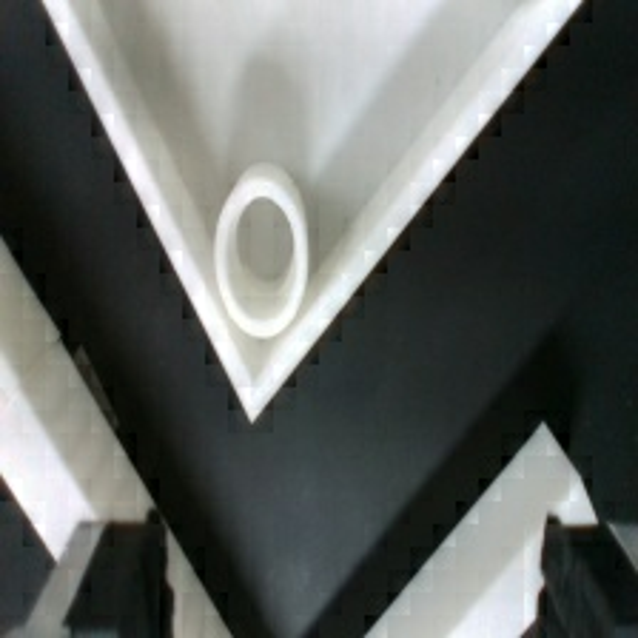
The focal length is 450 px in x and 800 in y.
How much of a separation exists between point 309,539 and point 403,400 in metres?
0.057

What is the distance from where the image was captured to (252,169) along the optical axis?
172 mm

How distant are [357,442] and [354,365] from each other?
0.021 meters

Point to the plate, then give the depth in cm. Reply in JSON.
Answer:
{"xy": [371, 115], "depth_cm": 17.7}

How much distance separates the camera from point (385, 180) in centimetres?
18.1

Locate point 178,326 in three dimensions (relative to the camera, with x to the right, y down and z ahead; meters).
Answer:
(-0.061, 0.003, 0.189)

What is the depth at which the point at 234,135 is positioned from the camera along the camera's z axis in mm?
176

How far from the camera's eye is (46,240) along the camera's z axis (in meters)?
0.181

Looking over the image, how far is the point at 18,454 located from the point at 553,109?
218 millimetres

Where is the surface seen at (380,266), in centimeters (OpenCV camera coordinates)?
(2.4, -1.1, 18.9)

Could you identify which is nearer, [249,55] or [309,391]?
[249,55]

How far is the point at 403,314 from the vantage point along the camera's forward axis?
0.193 metres

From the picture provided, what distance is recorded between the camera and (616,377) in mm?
201

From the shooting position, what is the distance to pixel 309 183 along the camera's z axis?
180mm

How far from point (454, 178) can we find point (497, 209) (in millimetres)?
20

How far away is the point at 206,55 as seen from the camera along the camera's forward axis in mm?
171

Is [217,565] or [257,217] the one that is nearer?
[257,217]
